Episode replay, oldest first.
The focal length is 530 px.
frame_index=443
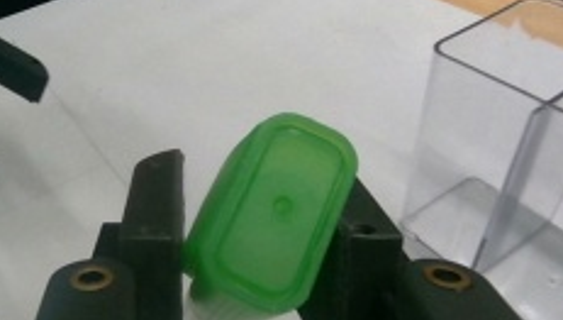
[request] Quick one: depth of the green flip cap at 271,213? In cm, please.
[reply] 7.6
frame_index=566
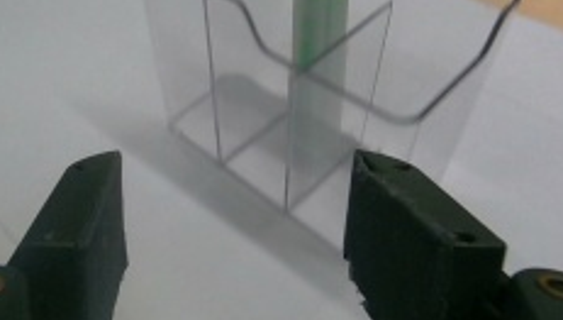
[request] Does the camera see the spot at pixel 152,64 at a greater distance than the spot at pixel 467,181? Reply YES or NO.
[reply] YES
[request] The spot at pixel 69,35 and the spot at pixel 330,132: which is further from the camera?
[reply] spot at pixel 69,35
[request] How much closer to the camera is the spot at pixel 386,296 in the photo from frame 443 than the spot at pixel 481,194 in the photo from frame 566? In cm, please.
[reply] 17.5
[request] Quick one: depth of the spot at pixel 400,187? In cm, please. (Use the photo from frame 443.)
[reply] 30.0
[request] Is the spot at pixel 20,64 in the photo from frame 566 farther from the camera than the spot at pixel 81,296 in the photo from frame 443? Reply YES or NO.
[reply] YES
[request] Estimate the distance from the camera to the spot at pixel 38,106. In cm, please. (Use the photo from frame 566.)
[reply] 28.8
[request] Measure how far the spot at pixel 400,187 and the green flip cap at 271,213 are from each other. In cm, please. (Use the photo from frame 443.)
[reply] 23.3
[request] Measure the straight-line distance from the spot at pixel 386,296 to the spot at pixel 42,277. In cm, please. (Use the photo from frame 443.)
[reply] 22.1
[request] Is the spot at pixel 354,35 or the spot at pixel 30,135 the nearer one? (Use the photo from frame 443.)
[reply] spot at pixel 30,135
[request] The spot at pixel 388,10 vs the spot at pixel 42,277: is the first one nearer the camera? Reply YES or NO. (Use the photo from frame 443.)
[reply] NO
